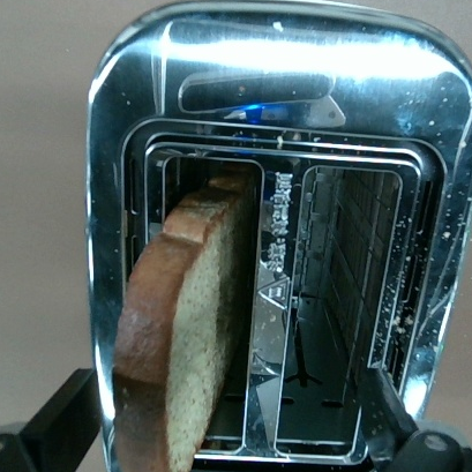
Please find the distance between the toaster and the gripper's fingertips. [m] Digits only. 0.107
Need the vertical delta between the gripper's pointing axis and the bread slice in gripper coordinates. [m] 0.030 up
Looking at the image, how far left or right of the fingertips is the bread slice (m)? 0.015 to the left
